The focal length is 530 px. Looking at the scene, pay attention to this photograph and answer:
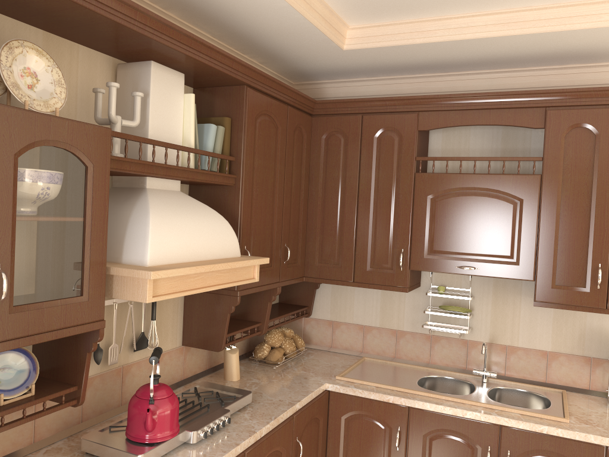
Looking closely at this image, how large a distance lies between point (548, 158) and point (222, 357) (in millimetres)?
1918

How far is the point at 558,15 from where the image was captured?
2207 mm

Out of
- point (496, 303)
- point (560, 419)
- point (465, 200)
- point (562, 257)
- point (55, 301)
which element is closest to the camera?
point (55, 301)

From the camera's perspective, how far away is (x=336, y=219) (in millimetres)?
2939

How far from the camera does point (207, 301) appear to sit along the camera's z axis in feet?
8.04

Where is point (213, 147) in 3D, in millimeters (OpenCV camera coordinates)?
(-393, -347, 2270)

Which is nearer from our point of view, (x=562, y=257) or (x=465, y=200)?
(x=562, y=257)

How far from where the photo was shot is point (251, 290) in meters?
2.48

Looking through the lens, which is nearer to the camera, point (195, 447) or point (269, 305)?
point (195, 447)

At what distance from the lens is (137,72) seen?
1.99 m

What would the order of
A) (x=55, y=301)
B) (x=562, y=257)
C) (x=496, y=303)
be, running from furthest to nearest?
(x=496, y=303), (x=562, y=257), (x=55, y=301)

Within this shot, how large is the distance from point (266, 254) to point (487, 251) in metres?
1.09

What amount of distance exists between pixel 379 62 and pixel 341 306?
1441mm

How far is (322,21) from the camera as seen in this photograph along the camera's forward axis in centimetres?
234

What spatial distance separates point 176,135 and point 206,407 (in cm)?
110

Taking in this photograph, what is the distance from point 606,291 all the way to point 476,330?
0.73 m

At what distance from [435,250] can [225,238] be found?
3.76 feet

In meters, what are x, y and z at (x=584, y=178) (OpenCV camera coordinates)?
(1.29, -0.23, 2.43)

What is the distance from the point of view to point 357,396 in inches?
102

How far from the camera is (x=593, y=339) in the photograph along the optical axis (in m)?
2.68

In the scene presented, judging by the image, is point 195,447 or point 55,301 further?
point 195,447

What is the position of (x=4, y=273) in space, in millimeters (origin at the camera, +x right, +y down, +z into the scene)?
(-749, 112, 1317)

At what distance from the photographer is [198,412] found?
2.06 metres
